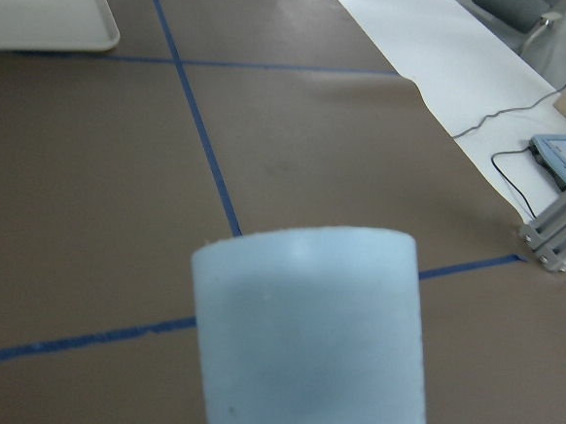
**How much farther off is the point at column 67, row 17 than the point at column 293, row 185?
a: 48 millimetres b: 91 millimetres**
b

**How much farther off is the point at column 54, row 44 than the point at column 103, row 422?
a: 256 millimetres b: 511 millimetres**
a

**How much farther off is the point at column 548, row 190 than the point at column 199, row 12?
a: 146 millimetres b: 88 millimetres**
a

